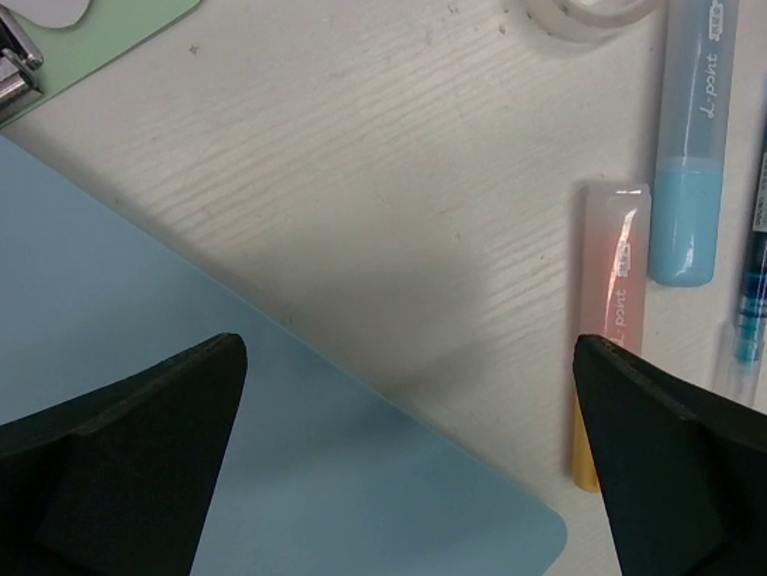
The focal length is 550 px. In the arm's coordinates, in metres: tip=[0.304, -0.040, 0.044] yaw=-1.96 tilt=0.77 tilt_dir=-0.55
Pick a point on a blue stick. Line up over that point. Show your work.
Blue stick: at (693, 127)
Going straight down, the gripper lands at: (392, 315)
Offset right in the picture: about 0.103 m
Offset up in the picture: about 0.065 m
Picture right, in the arm's axes = (cos(yaw), sin(yaw)) = (cos(-1.96), sin(-1.96)) = (-0.379, -0.925)
Picture up, in the arm's axes = (-sin(yaw), cos(yaw)) = (0.925, -0.379)
Move = offset right * picture right + offset up * picture up = 0.103 * (-0.379, -0.925) + 0.065 * (0.925, -0.379) = (0.021, -0.120) m
New position = tip + move = (0.304, -0.040) + (0.021, -0.120) = (0.325, -0.160) m
Length of the move = sqrt(0.021^2 + (-0.120)^2) = 0.122 m
Lined up before moving (within 0.02 m)? 0.122 >= 0.02, so no
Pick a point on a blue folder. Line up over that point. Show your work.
Blue folder: at (258, 435)
Going straight down, the gripper lands at: (392, 315)
Offset right in the picture: about -0.048 m
Offset up in the picture: about -0.038 m
Picture right, in the arm's axes = (cos(yaw), sin(yaw)) = (cos(-1.96), sin(-1.96)) = (-0.379, -0.925)
Picture up, in the arm's axes = (-sin(yaw), cos(yaw)) = (0.925, -0.379)
Move = offset right * picture right + offset up * picture up = -0.048 * (-0.379, -0.925) + (-0.038) * (0.925, -0.379) = (-0.017, 0.059) m
New position = tip + move = (0.304, -0.040) + (-0.017, 0.059) = (0.287, 0.019) m
Length of the move = sqrt((-0.017)^2 + 0.059^2) = 0.061 m
Lined up before moving (within 0.02 m)? 0.061 >= 0.02, so no
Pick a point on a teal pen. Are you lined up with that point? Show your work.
Teal pen: at (766, 211)
Going straight down, the gripper lands at: (392, 315)
Offset right in the picture: about 0.142 m
Offset up in the picture: about 0.037 m
Picture right, in the arm's axes = (cos(yaw), sin(yaw)) = (cos(-1.96), sin(-1.96)) = (-0.379, -0.925)
Picture up, in the arm's axes = (-sin(yaw), cos(yaw)) = (0.925, -0.379)
Move = offset right * picture right + offset up * picture up = 0.142 * (-0.379, -0.925) + 0.037 * (0.925, -0.379) = (-0.020, -0.145) m
New position = tip + move = (0.304, -0.040) + (-0.020, -0.145) = (0.284, -0.185) m
Length of the move = sqrt((-0.020)^2 + (-0.145)^2) = 0.146 m
Lined up (within 0.02 m)? 0.146 >= 0.02, so no
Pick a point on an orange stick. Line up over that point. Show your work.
Orange stick: at (608, 324)
Going straight down, the gripper lands at: (392, 315)
Offset right in the picture: about 0.077 m
Offset up in the picture: about -0.003 m
Picture right, in the arm's axes = (cos(yaw), sin(yaw)) = (cos(-1.96), sin(-1.96)) = (-0.379, -0.925)
Picture up, in the arm's axes = (-sin(yaw), cos(yaw)) = (0.925, -0.379)
Move = offset right * picture right + offset up * picture up = 0.077 * (-0.379, -0.925) + (-0.003) * (0.925, -0.379) = (-0.032, -0.070) m
New position = tip + move = (0.304, -0.040) + (-0.032, -0.070) = (0.272, -0.110) m
Length of the move = sqrt((-0.032)^2 + (-0.070)^2) = 0.077 m
Lined up before moving (within 0.02 m)? 0.077 >= 0.02, so no
